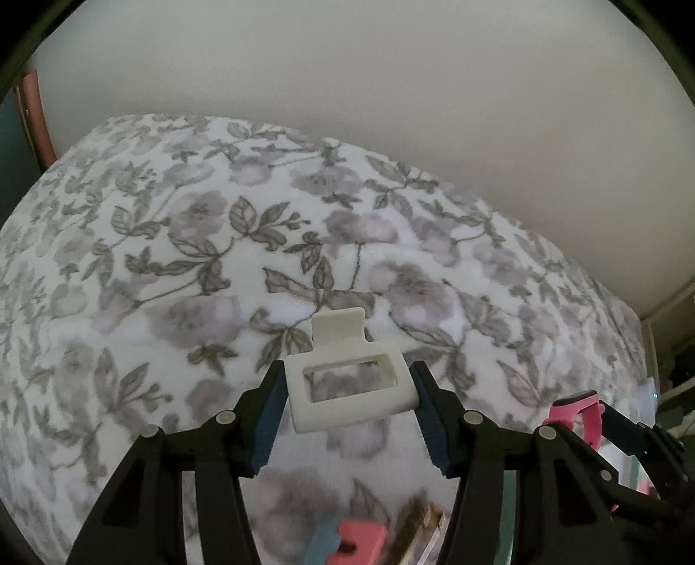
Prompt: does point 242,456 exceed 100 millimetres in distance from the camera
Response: No

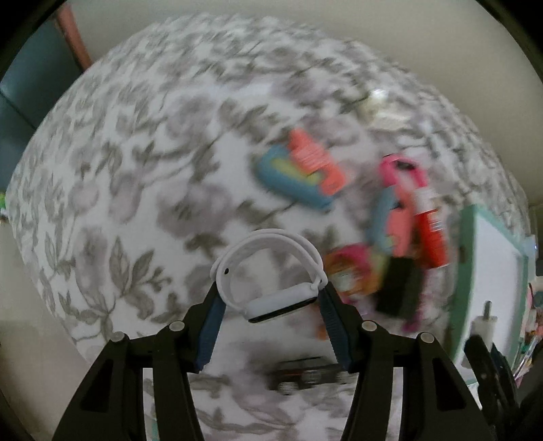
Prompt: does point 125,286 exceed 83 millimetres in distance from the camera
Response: Yes

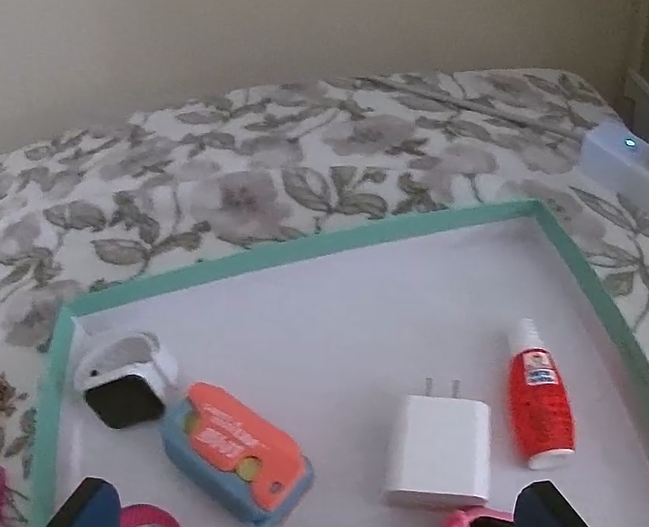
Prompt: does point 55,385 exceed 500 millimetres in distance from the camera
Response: No

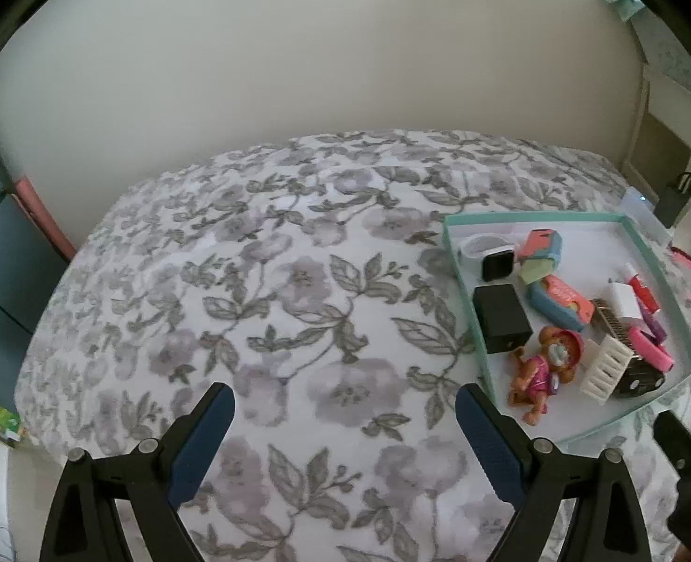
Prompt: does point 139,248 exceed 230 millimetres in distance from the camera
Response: Yes

